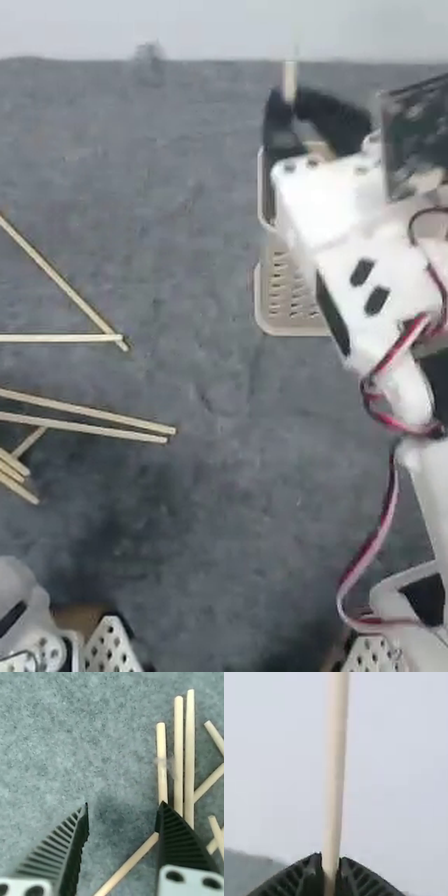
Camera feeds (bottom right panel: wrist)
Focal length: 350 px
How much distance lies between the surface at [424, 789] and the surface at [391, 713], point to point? 0.106 m
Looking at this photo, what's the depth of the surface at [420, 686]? 0.391 m
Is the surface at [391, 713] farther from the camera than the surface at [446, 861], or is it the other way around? the surface at [446, 861]
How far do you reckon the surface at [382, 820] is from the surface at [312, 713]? 0.175 m
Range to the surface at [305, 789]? 0.506 m
